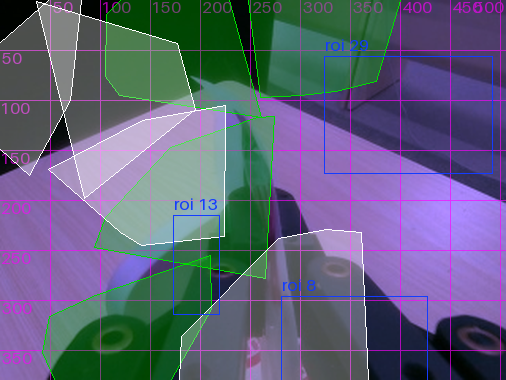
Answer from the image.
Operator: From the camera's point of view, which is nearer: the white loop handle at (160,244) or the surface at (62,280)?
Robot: The white loop handle at (160,244)
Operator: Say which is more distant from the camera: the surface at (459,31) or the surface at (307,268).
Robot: The surface at (459,31)
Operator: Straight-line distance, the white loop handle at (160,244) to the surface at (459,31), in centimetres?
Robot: 172.7 centimetres
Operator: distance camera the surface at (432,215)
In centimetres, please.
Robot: 40.1 centimetres
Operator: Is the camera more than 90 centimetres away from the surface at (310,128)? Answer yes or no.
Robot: No
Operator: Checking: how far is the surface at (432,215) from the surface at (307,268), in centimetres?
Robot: 38.0 centimetres
